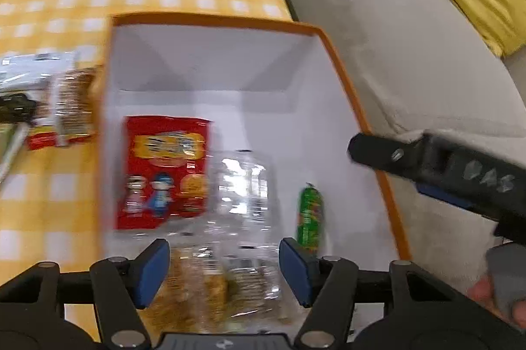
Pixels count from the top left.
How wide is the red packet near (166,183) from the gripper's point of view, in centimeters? 7.5 cm.
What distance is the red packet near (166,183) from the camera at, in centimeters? 29.1 cm.
